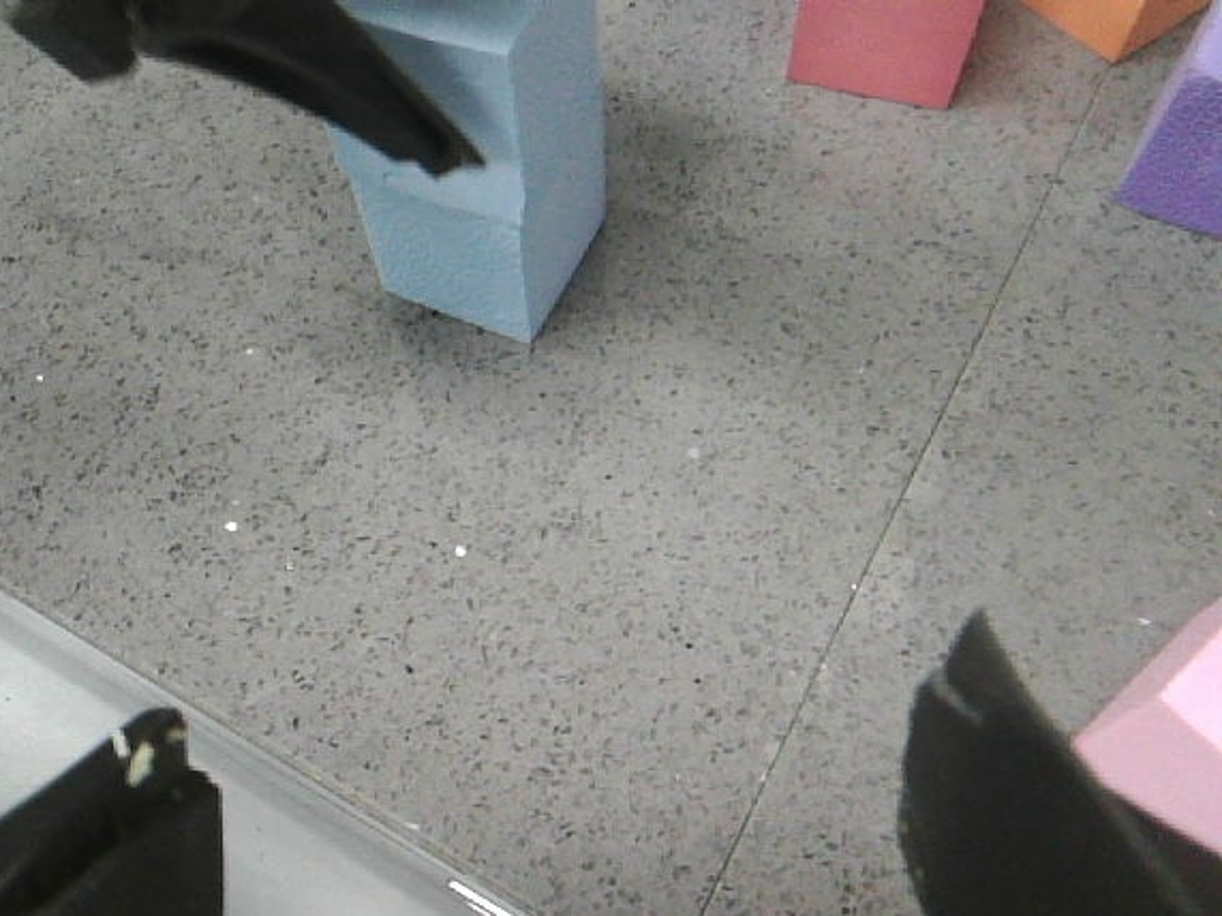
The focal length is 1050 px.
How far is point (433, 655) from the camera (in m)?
0.306
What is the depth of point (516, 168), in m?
0.285
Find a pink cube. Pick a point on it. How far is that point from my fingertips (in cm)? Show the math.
Where the fingertips would meet: pixel (557, 778), depth ≈ 11.7 cm
Pink cube: pixel (902, 52), depth ≈ 37.5 cm
Forward = object depth - fingertip depth = 37.5 - 11.7 = 25.8 cm
Right of the fingertips ≈ 12.8 cm
Down from the fingertips ≈ -18.6 cm
Total distance = √(forward² + right² + down²) = √(25.8² + 12.8² + (-18.6)²) = 34.3 cm
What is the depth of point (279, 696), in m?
0.304
